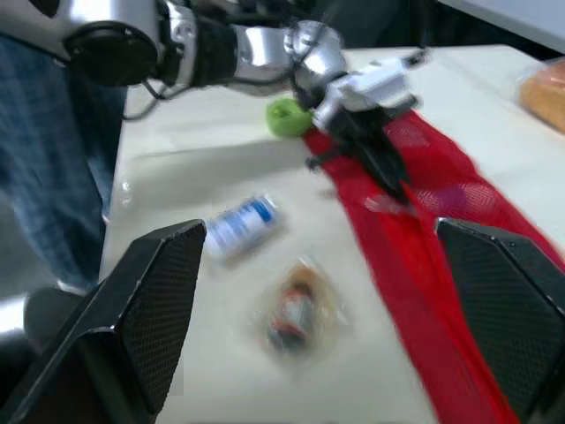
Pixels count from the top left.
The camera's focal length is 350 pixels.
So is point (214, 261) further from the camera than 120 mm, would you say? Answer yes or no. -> yes
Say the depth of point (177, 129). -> approximately 428 mm
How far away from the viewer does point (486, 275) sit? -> approximately 77 mm
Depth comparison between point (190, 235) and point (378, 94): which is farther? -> point (378, 94)
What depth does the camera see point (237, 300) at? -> approximately 260 mm
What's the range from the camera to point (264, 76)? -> approximately 340 mm
